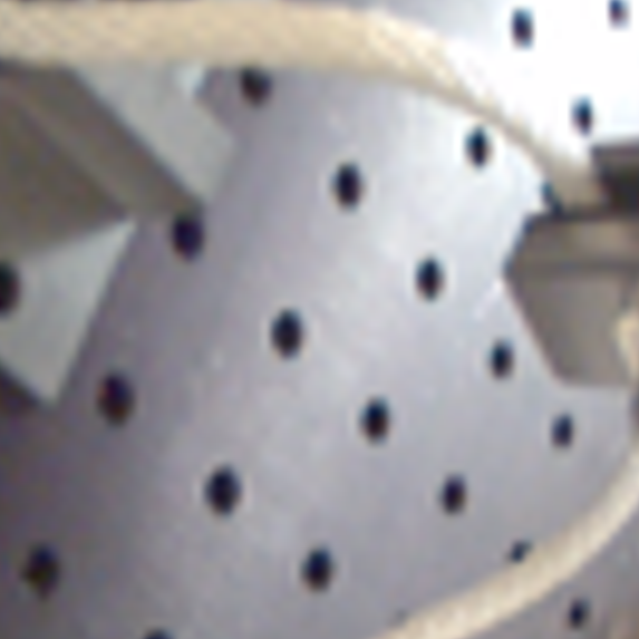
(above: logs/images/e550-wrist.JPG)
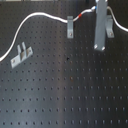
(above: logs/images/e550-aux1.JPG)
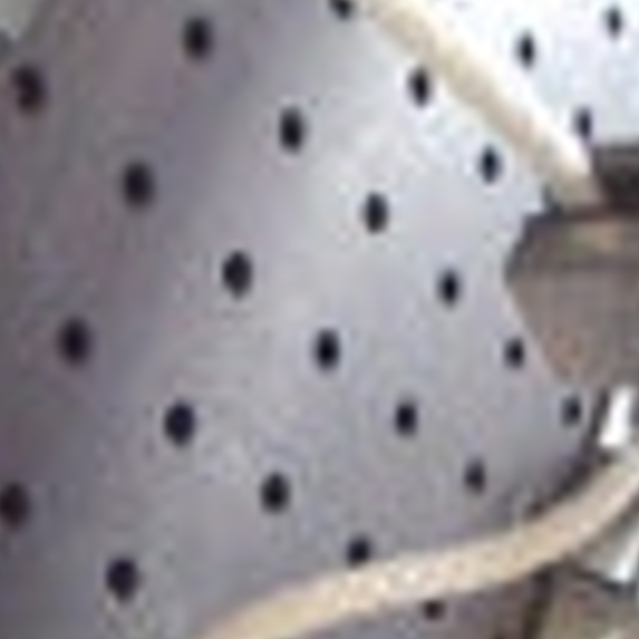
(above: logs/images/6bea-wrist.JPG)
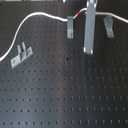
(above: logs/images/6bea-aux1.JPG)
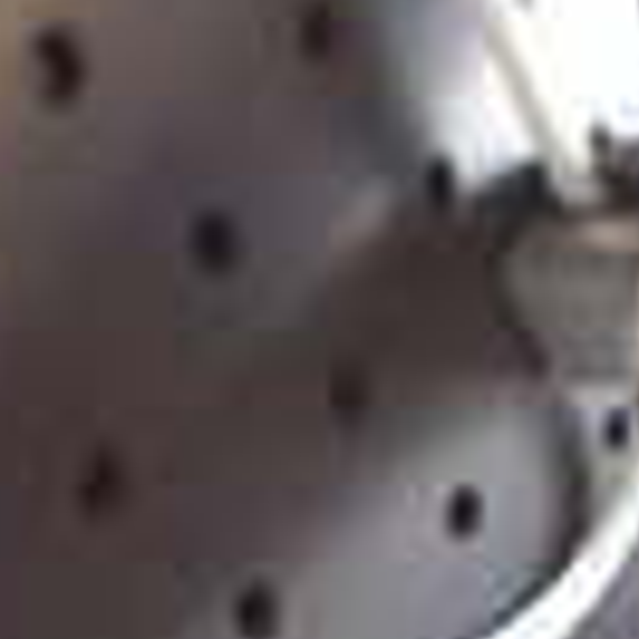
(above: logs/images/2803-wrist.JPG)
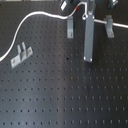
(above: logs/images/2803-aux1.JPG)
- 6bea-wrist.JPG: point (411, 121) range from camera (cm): 22.2
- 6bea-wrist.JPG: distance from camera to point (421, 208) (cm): 22.4
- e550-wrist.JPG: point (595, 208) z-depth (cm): 13.4
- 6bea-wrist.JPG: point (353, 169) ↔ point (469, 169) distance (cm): 3.3
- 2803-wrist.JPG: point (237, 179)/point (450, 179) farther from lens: point (450, 179)
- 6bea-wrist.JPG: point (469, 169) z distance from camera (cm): 23.2
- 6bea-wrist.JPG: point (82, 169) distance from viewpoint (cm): 17.9
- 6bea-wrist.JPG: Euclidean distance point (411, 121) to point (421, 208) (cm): 1.5
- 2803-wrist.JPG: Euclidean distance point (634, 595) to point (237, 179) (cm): 9.8
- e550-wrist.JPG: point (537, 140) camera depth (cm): 12.9
